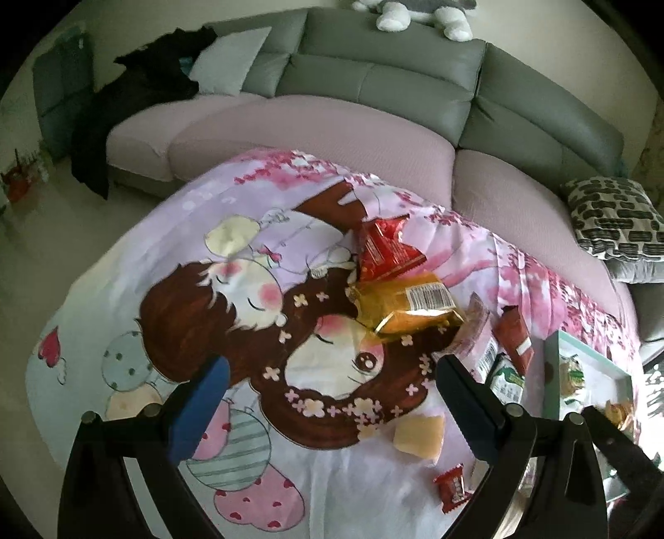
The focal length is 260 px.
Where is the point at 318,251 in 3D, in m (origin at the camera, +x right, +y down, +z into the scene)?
(-0.013, -0.037, 0.269)

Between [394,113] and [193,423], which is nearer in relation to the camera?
[193,423]

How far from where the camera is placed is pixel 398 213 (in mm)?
335

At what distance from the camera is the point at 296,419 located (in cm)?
17.5

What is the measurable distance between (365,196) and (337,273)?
14.8cm

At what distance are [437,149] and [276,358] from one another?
699 mm

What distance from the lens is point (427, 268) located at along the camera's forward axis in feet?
0.941

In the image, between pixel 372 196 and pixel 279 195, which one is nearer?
pixel 279 195

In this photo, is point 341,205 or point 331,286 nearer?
point 331,286

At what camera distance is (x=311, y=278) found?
0.250 m

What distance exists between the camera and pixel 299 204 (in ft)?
1.027

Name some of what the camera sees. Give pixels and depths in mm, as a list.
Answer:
- cartoon-print cloth (187, 290): 220 mm
- gold pack (411, 307): 200 mm
- red pack (386, 249): 238 mm
- small red candy (450, 487): 136 mm
- pale yellow snack (419, 433): 156 mm

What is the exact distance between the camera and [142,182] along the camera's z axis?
717 mm

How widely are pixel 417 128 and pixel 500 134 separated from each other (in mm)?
321

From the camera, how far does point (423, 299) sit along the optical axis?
20.3 cm

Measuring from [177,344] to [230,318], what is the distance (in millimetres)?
55

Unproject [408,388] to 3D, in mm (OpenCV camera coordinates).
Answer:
(66, 89, 200)

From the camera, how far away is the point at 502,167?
607 mm
